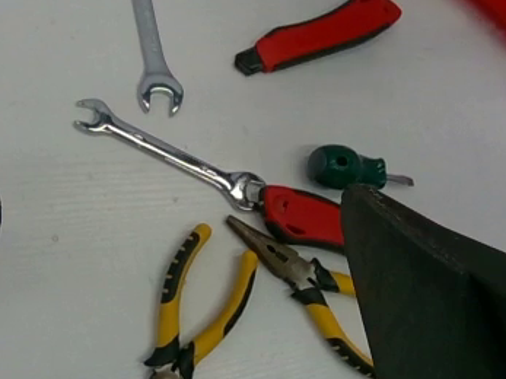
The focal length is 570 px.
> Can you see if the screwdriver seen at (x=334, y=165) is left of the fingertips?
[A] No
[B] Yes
A
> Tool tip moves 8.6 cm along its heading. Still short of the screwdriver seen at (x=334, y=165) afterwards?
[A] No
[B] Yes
B
